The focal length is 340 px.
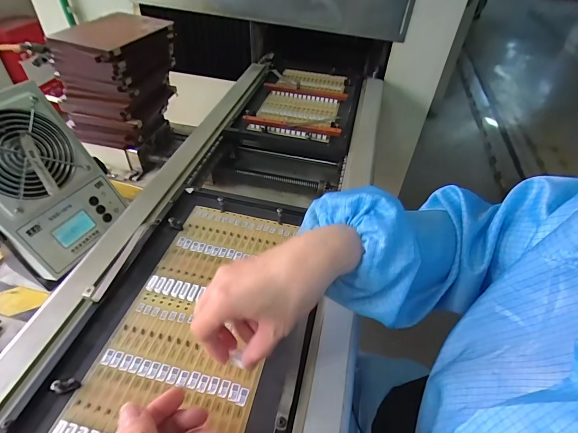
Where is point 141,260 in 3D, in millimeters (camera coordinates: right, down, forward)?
(-184, 56, 425)

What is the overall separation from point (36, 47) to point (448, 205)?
100.3cm

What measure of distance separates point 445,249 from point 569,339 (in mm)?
114

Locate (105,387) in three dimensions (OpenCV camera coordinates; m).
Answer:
(-0.172, 0.159, 0.317)

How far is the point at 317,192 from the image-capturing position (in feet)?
2.174

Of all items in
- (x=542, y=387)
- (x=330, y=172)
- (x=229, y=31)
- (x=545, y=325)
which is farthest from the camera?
(x=229, y=31)

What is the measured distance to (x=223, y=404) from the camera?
0.313m

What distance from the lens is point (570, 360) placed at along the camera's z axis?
0.219 metres

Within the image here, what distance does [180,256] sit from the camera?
428 mm

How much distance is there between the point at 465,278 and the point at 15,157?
0.539 meters

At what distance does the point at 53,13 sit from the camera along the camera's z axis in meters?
0.923

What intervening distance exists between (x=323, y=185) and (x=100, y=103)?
1.423 feet

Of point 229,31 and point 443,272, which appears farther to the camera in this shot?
point 229,31

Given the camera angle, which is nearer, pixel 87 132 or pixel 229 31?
pixel 87 132

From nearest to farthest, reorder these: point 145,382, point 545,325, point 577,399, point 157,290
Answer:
point 577,399
point 545,325
point 145,382
point 157,290

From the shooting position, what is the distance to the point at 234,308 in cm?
25.4

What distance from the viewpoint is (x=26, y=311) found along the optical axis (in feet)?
1.567

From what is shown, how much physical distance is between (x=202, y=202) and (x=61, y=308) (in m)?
0.215

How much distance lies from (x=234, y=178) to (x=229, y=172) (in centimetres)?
1.5

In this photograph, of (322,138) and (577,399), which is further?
(322,138)

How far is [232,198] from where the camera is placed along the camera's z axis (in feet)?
1.631

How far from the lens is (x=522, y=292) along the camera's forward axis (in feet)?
0.875

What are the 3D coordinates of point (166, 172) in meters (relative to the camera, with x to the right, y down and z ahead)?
(-0.184, -0.066, 0.510)
